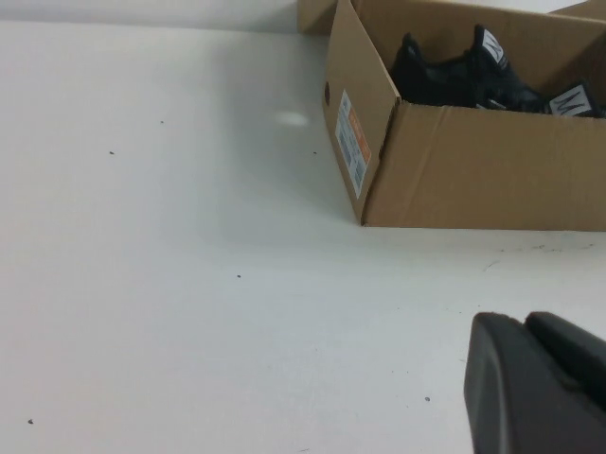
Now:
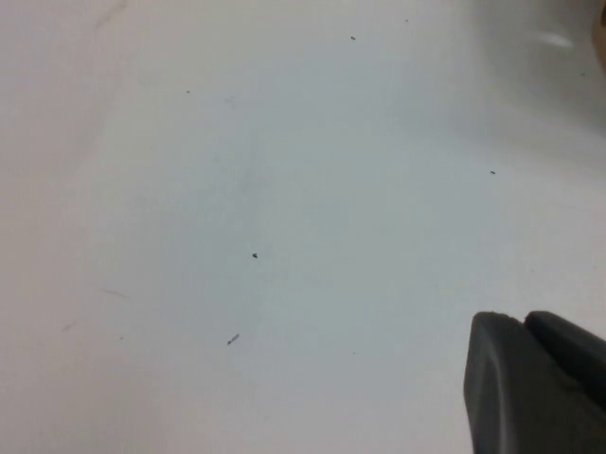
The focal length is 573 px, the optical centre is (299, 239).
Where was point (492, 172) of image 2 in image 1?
[239, 275]
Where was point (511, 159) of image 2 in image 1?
[255, 257]
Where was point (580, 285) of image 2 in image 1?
[305, 368]
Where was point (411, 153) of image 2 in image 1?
[169, 272]
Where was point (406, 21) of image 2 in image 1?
[162, 122]
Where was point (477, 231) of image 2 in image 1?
[226, 338]
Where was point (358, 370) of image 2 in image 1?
out of view
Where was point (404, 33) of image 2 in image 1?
[161, 137]
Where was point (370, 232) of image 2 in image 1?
[135, 364]
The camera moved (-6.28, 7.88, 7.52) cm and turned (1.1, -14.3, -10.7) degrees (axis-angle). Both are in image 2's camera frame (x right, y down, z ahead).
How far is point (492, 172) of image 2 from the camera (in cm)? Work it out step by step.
In image 1: (239, 275)
Lens distortion: small
With the camera's turn undone = (239, 275) rotated by (-1.1, 14.3, 10.7) degrees = (375, 288)
Shift in x = 375 - 492 = -117 px
Pixels from centre = 375 - 299 = 76 px
Depth = (focal length * move right - pixels from centre * move ahead) / shift = (573 * (-6.28) - 76 * 7.52) / (-117) = (-3598.44 - 571.52) / (-117) = -4169.96 / (-117) = 35.6 cm
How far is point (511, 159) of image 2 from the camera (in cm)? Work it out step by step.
In image 1: (255, 257)
Lens distortion: small
With the camera's turn undone = (255, 257) rotated by (-1.1, 14.3, 10.7) degrees = (395, 273)
Shift in x = 395 - 511 = -116 px
Pixels from centre = 395 - 299 = 96 px
Depth = (focal length * move right - pixels from centre * move ahead) / shift = (573 * (-6.28) - 96 * 7.52) / (-116) = (-3598.44 - 721.92) / (-116) = -4320.36 / (-116) = 37.2 cm
